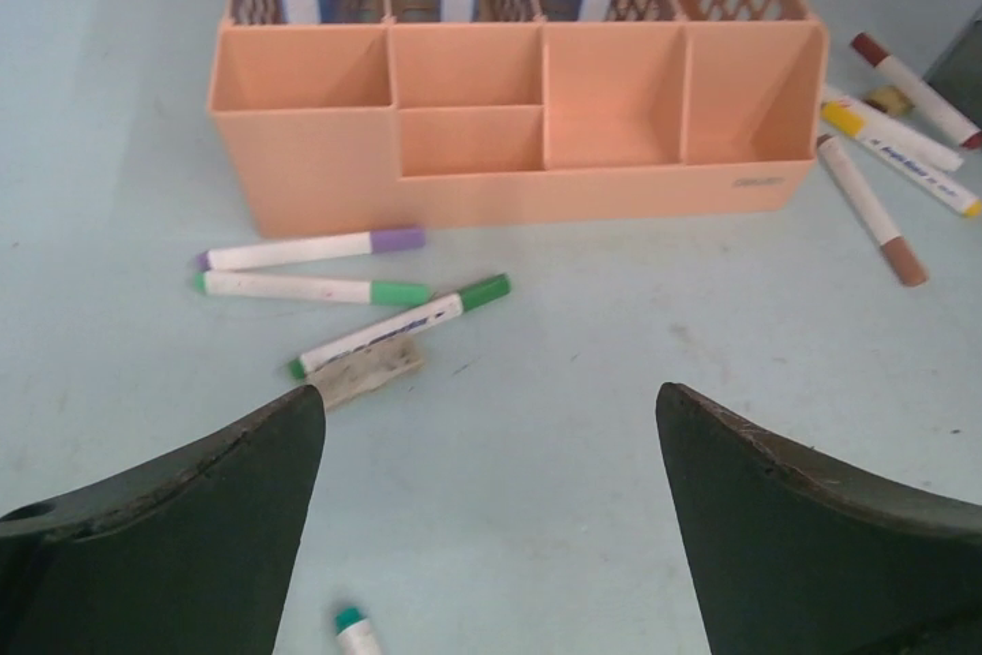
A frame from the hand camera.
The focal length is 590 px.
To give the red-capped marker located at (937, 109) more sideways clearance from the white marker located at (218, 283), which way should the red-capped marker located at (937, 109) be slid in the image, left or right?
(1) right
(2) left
(1) right
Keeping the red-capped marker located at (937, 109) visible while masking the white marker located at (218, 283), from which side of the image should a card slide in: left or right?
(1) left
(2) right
(1) left
